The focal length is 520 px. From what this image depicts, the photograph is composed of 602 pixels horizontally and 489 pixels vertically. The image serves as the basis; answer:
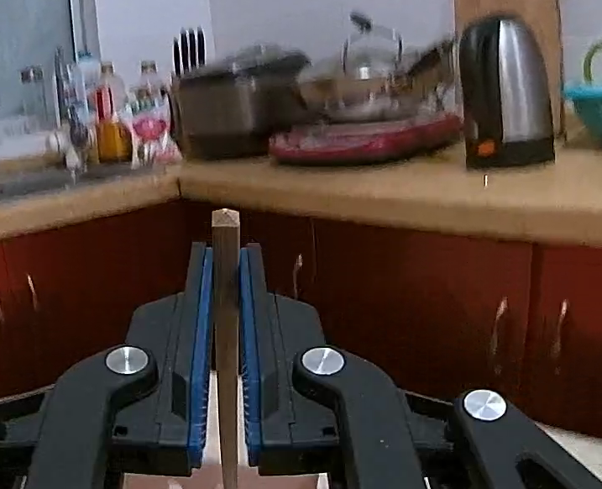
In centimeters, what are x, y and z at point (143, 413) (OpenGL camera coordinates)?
(-2.3, -2.7, -7.5)

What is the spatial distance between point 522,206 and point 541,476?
1.765 feet

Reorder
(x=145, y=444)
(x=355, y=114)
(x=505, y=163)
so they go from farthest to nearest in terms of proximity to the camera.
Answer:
(x=355, y=114), (x=505, y=163), (x=145, y=444)

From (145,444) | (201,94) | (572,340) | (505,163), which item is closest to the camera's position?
(145,444)

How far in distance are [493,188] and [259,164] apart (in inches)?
21.33

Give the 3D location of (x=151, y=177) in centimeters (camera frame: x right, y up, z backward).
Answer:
(-30.5, 13.3, -102.4)

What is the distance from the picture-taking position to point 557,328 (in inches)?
22.12

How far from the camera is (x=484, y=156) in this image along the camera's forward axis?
2.374 ft

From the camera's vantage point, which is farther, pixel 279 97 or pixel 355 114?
pixel 279 97

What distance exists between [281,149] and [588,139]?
0.598 metres

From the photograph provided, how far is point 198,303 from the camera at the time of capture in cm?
10.2

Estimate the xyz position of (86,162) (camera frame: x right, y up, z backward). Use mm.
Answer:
(-586, 213, -1326)

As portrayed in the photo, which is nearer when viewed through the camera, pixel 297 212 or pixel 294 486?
pixel 294 486

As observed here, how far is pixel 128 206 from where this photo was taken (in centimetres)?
95.5

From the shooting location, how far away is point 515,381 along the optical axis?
614 millimetres

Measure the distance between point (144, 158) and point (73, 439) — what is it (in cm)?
122.7

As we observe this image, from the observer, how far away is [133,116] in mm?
1252

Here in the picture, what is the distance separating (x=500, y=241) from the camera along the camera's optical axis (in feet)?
1.917

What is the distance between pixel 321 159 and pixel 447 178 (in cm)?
25.3

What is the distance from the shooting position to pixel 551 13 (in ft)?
2.946

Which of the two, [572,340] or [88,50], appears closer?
[572,340]

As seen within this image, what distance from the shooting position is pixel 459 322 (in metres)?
0.653

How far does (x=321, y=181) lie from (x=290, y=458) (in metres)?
0.769
